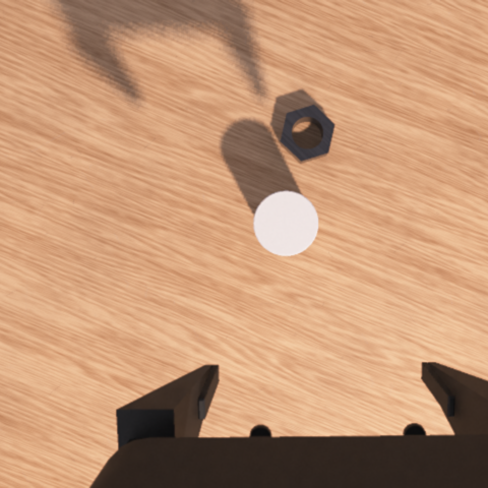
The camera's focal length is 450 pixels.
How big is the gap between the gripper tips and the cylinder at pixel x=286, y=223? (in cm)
10.7 cm
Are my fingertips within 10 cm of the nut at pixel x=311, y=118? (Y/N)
N
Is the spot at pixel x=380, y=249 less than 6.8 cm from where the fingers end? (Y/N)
N
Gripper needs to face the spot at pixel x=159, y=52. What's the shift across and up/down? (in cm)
left by 9.8 cm; up by 15.5 cm
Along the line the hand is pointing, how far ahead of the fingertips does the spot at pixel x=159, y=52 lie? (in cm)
16.3 cm
